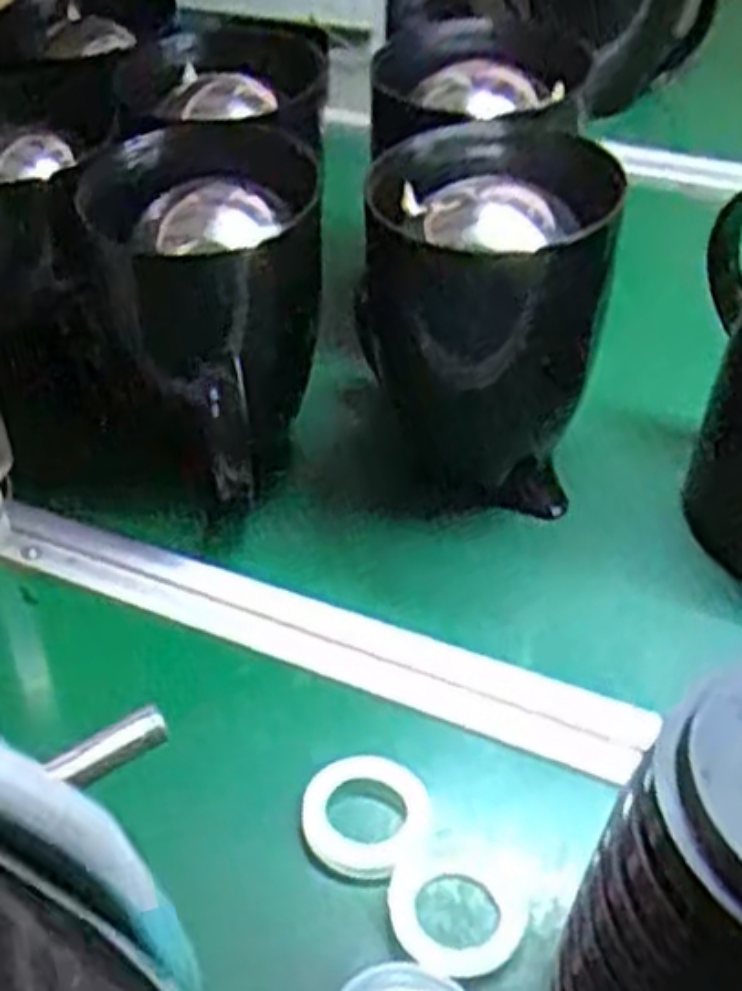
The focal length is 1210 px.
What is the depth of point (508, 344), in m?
0.628
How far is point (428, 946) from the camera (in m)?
0.525
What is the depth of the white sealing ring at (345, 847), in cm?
56.3
